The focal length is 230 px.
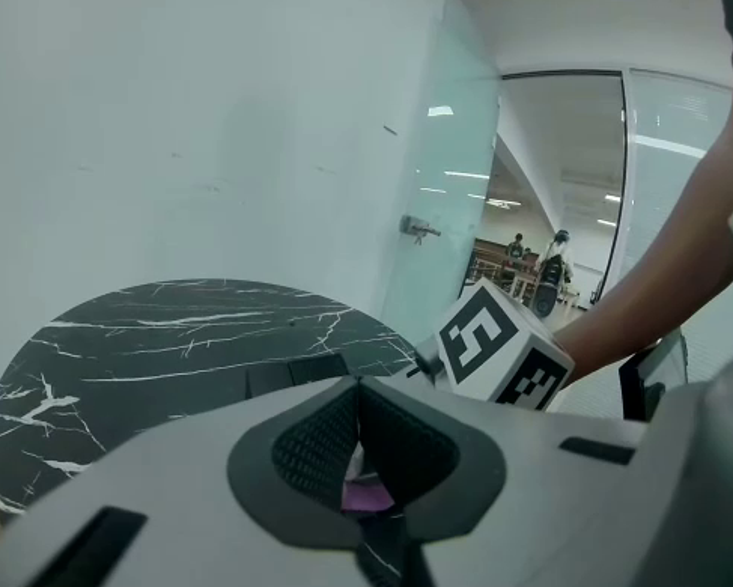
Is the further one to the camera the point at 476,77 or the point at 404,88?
the point at 476,77

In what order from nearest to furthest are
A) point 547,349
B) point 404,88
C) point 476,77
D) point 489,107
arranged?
point 547,349 → point 404,88 → point 476,77 → point 489,107

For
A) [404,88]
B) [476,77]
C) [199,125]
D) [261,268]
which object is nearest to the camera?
[199,125]

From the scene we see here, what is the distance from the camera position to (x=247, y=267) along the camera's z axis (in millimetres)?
704

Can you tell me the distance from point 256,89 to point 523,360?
0.886 metres

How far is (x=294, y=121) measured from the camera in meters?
0.619

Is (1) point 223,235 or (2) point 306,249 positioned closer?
(1) point 223,235

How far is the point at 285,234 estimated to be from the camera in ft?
2.474

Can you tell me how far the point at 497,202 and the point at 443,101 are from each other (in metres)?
3.868

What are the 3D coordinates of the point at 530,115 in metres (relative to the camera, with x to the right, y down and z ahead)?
(1.816, -1.878, 1.719)

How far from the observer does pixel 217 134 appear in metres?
0.496

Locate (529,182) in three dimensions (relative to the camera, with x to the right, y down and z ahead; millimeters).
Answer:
(2471, -1605, 2769)

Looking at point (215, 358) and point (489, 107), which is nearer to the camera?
point (215, 358)

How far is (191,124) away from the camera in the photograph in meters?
0.437

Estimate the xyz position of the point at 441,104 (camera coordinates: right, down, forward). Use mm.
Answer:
(435, -1044, 989)

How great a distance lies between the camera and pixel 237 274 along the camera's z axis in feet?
2.256

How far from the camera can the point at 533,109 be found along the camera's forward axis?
5.311 ft

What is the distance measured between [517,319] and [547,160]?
3.998m

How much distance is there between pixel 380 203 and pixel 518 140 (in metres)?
2.491

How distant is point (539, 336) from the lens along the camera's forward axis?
0.105m

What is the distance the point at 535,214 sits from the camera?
3710 millimetres

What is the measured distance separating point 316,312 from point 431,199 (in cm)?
95.7

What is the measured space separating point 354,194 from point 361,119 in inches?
12.59
